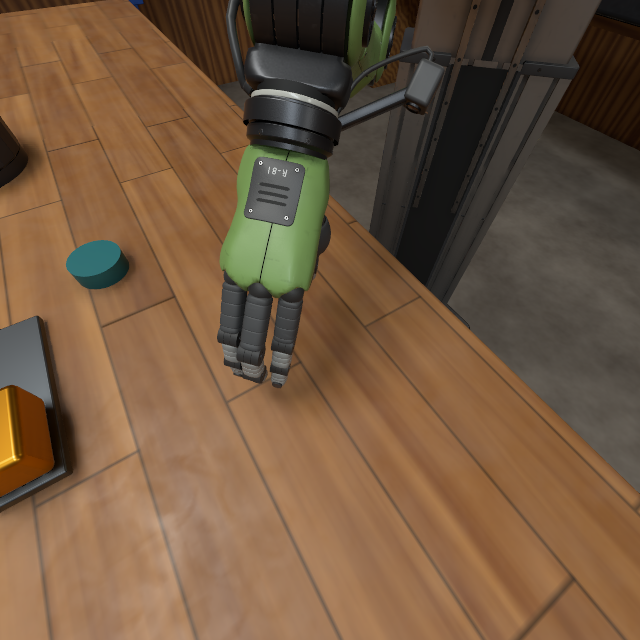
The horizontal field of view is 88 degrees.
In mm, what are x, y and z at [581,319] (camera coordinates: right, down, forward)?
(1121, -2, 1409)

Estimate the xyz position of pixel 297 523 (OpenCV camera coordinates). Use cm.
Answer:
(-1.7, 15.7, 25.3)

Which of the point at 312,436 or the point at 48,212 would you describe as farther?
the point at 48,212

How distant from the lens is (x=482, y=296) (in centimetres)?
147.1

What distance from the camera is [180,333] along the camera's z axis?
13.67 inches

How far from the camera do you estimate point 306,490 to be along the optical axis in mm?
266

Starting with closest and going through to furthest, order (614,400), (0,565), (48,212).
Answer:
(0,565) → (48,212) → (614,400)

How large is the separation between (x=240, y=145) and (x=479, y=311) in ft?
4.019

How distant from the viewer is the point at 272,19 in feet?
0.617

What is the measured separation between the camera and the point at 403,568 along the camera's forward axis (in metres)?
0.239

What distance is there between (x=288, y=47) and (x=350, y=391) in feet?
0.869

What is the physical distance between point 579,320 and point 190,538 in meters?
1.681

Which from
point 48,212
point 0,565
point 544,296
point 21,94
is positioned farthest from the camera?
point 544,296

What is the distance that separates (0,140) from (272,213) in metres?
0.533

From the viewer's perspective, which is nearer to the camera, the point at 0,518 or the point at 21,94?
the point at 0,518

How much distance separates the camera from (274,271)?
21.2cm

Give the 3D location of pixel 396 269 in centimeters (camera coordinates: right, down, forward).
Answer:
(9.4, -6.2, 40.3)

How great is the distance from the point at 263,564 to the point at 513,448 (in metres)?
0.225

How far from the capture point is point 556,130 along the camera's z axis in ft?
7.630

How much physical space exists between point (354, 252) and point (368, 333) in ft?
0.398

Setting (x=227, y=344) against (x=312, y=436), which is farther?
(x=312, y=436)

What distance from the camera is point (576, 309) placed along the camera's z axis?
143.8cm

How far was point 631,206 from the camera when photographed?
185.2 centimetres
